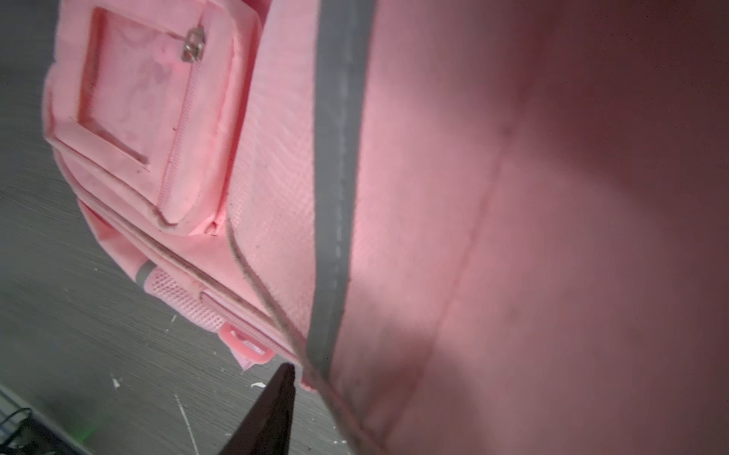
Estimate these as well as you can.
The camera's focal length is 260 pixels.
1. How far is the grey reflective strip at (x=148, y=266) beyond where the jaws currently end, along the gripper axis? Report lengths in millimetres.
74 millimetres
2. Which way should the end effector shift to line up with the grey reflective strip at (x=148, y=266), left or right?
left
